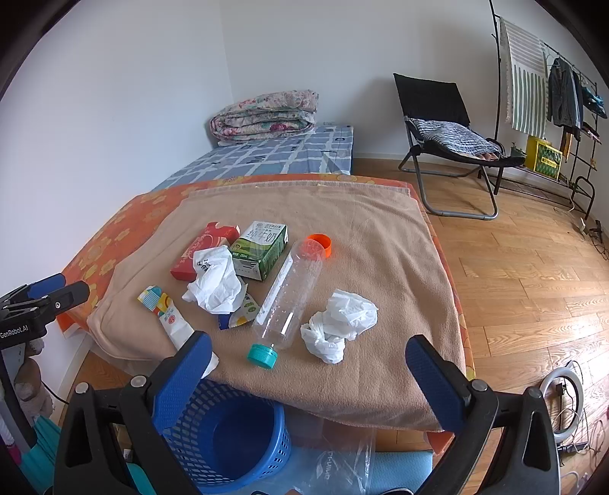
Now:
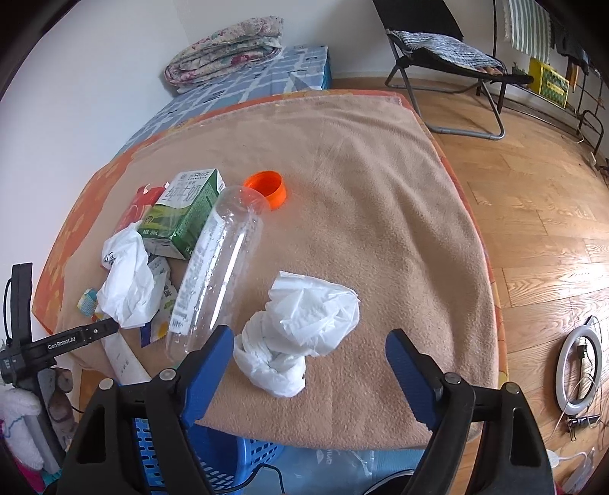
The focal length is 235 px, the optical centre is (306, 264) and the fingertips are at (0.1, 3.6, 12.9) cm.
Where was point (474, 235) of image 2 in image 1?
[446, 281]
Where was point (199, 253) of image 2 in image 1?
[280, 275]
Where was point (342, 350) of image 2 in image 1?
[365, 340]
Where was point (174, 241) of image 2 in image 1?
[259, 265]
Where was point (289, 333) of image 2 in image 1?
[344, 315]
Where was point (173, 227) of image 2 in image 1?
[260, 255]
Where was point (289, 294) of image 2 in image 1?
[342, 299]
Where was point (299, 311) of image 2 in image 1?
[348, 307]
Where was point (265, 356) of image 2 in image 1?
[323, 334]
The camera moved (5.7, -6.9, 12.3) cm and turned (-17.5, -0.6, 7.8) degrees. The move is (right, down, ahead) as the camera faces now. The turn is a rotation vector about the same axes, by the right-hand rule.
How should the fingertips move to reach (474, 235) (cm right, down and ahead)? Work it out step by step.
Match in image 1: (446, 281)
Lens distortion: too large to triangulate
Estimated depth ≈ 17.3 cm
Right of the camera ≈ 15.4 cm
Down from the camera ≈ -2.7 cm
From the fingertips = (right, down, depth) - fingertips = (15.4, -2.7, 17.3) - (0.1, 3.6, 12.9) = (15.3, -6.3, 4.4) cm
Between the fingers? no
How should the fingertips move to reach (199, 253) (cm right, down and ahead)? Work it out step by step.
Match in image 1: (280, 275)
Lens distortion: too large to triangulate
Estimated depth ≈ 18.4 cm
Right of the camera ≈ -9.1 cm
Down from the camera ≈ -1.0 cm
From the fingertips = (right, down, depth) - fingertips = (-9.1, -1.0, 18.4) - (0.1, 3.6, 12.9) = (-9.2, -4.6, 5.5) cm
Between the fingers? no
